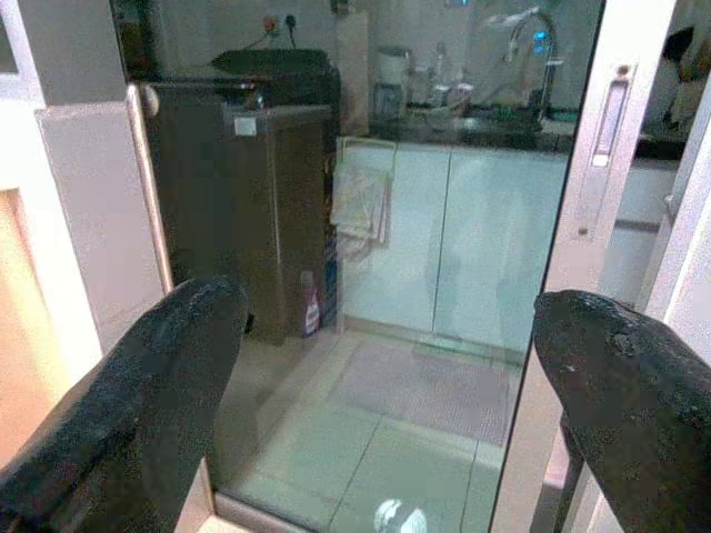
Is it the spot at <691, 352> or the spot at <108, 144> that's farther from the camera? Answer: the spot at <108, 144>
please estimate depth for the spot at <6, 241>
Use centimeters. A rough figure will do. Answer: 58 cm
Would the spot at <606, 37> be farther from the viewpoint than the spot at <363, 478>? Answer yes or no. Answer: no
